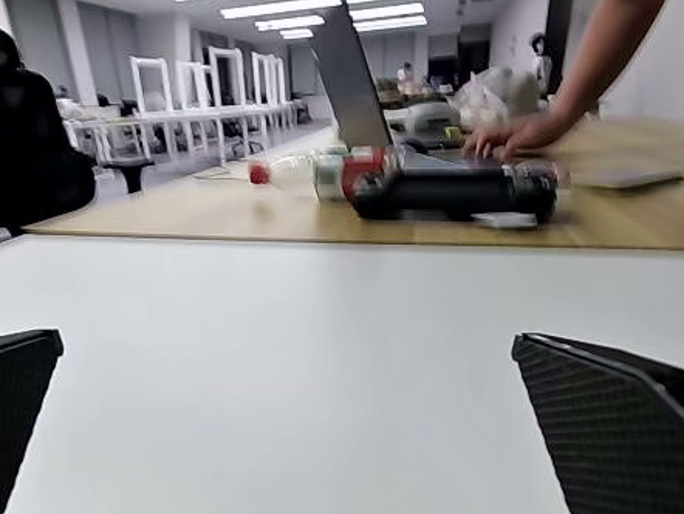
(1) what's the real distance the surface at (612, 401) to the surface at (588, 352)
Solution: 1.0 cm
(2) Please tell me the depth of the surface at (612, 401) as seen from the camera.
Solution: 7.2 cm
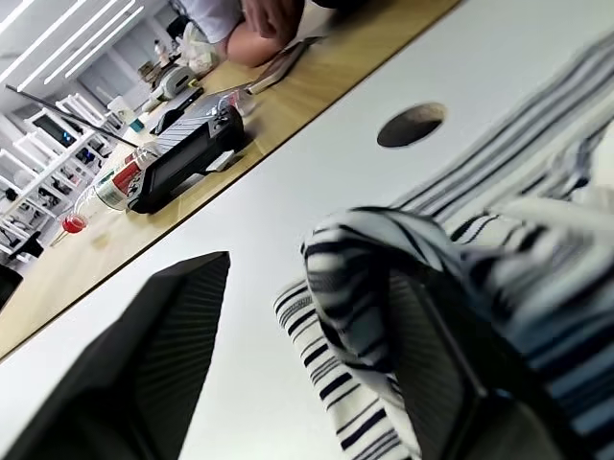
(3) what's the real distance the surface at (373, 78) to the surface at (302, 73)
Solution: 20.6 cm
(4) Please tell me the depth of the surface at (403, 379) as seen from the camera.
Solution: 7.7 cm
